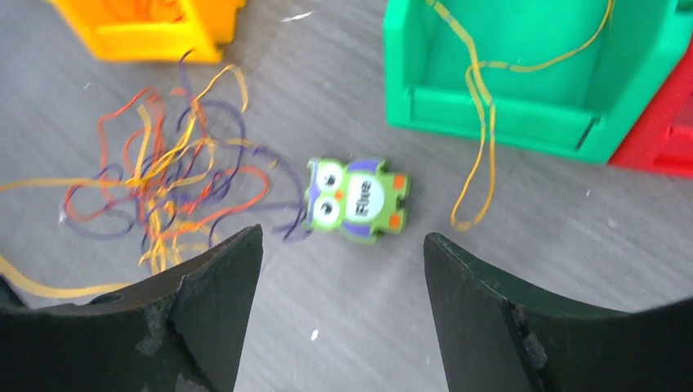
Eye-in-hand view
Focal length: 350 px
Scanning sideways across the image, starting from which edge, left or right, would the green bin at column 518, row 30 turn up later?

left

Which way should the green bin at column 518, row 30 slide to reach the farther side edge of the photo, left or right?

left

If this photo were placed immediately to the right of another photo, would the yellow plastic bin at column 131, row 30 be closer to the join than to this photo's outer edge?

yes

